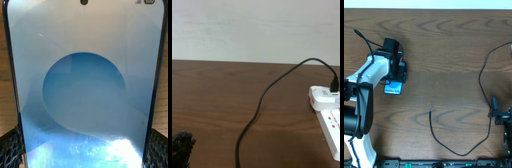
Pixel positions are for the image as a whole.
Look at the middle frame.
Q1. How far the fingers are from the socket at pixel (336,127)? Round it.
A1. About 25 centimetres from the socket at pixel (336,127).

